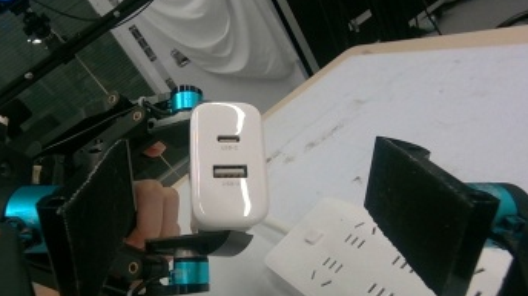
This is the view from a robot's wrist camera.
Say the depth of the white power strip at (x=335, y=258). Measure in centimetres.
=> 24.6cm
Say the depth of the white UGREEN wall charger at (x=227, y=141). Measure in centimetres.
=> 11.9cm
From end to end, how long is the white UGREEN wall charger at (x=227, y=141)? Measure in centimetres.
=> 4.6cm
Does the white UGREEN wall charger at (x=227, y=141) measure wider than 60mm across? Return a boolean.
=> false
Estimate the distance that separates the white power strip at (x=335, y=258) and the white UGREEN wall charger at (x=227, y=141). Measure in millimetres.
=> 167mm
